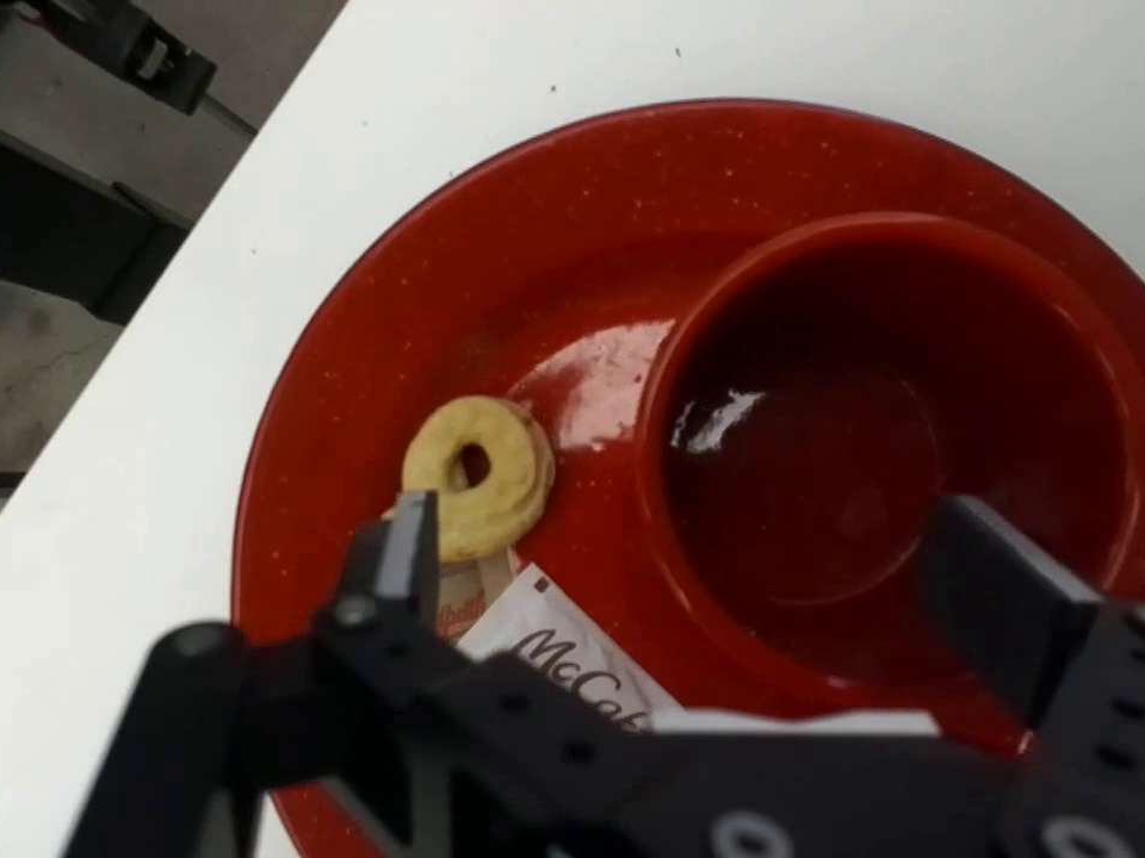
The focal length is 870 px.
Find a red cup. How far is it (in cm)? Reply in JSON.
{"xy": [892, 371], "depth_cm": 23.3}
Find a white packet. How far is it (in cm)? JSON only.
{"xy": [537, 627], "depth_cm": 24.7}
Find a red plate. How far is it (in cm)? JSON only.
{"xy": [515, 296], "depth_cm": 24.7}
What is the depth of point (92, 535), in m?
0.276
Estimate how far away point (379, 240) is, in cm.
24.2
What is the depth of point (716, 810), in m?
0.074
